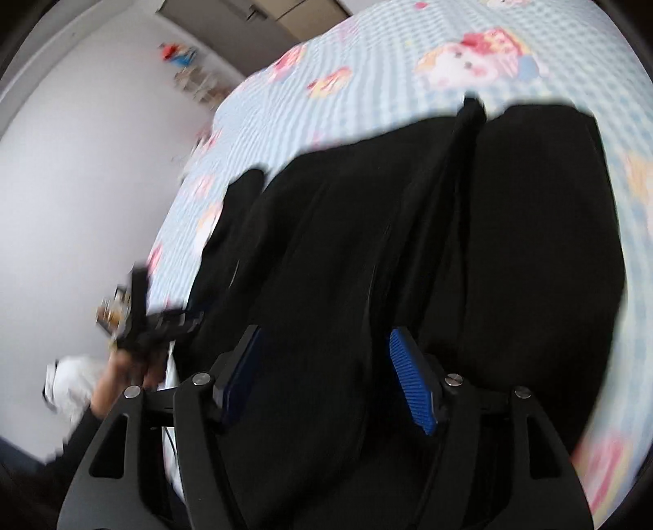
When the black clothes at (408, 245) and point (477, 338) are compared by distance to the camera, the closer is point (477, 338).
The distance from the black clothes at (408, 245) to point (477, 338) is 8cm.
Checking point (147, 329) against point (462, 224), the farther from the camera turns out to be point (147, 329).
Point (474, 135) is more remote from the camera than point (468, 353) by 4cm.
In this image, the depth of point (382, 315) is roughly 17cm.
Seen from the camera, point (143, 372) lies at a depth of 24cm.
A straight line from point (143, 372) to point (147, 329) would be 6cm long.
